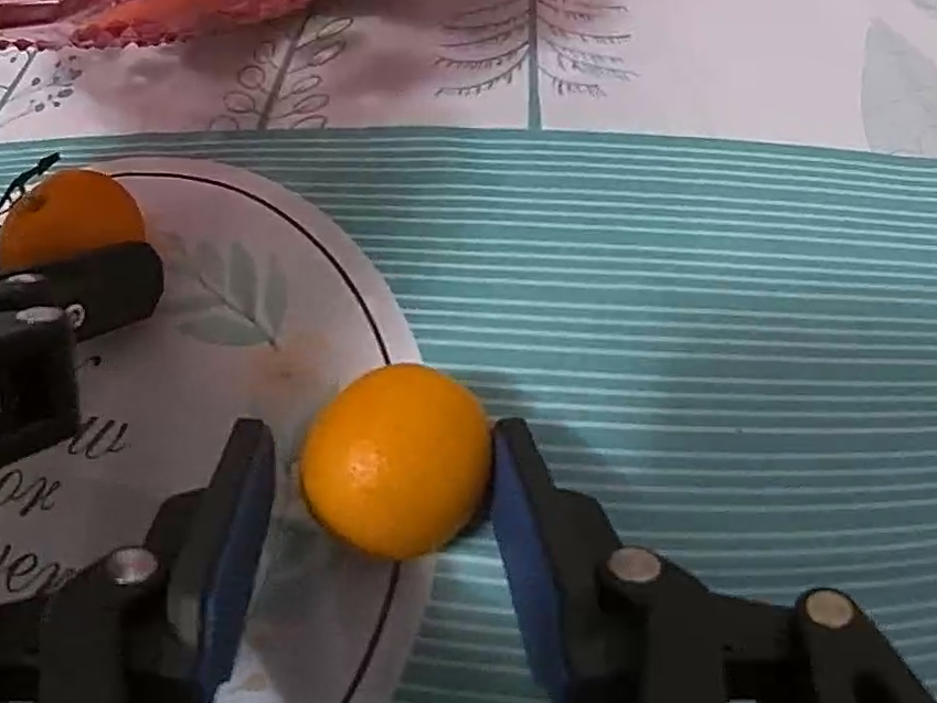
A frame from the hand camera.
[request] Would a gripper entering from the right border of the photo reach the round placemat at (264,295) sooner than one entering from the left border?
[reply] no
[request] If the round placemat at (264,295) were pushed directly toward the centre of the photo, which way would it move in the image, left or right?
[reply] right
